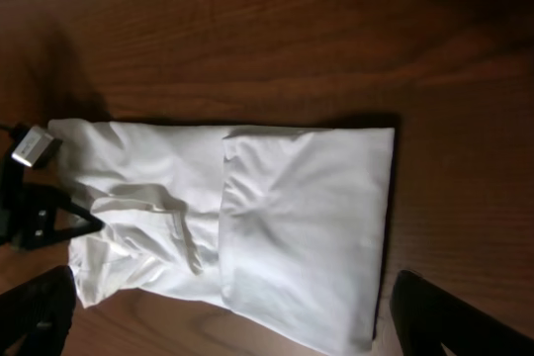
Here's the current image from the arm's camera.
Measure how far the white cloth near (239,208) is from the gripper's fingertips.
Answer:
8.0 inches.
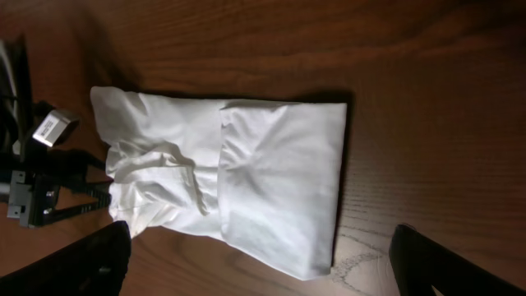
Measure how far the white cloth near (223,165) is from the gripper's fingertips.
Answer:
9.0 inches.
